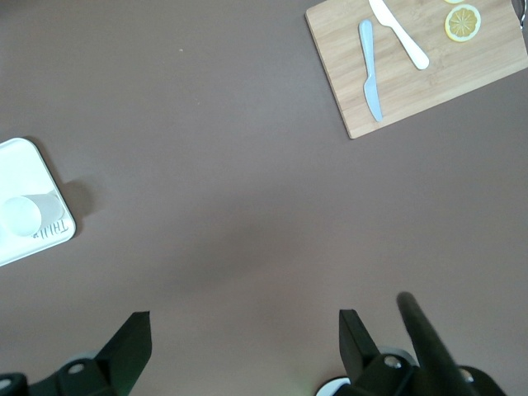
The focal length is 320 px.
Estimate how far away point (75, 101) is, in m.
0.603
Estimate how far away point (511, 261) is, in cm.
63.6
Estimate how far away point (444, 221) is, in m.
0.624
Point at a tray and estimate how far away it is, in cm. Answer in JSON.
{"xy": [16, 161], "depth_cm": 62.4}
